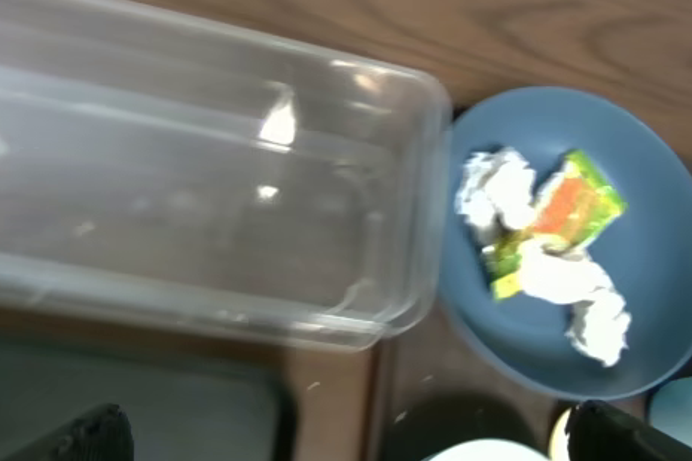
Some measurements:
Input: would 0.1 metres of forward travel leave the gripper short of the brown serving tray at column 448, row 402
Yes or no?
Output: Yes
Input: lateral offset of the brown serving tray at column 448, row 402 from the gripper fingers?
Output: Around 0.066 metres right.
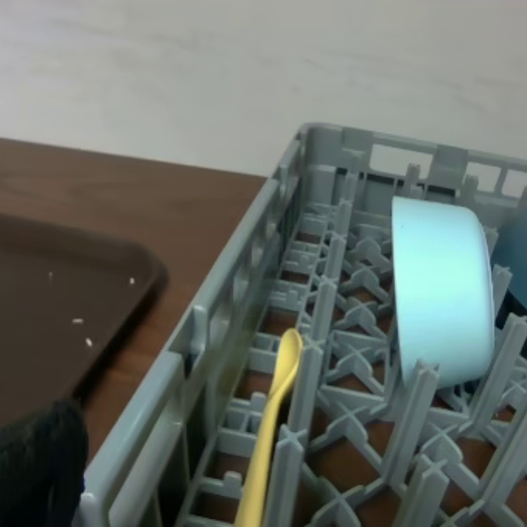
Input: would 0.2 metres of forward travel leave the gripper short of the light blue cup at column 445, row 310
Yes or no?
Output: No
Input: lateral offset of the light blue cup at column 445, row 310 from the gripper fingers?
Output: Around 0.059 metres right.
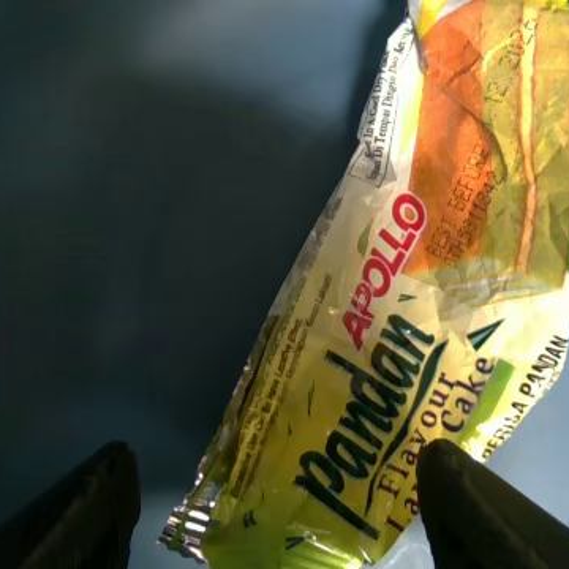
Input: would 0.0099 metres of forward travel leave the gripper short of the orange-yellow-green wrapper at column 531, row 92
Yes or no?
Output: Yes
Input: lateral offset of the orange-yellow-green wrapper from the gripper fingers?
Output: Around 0.045 metres right.
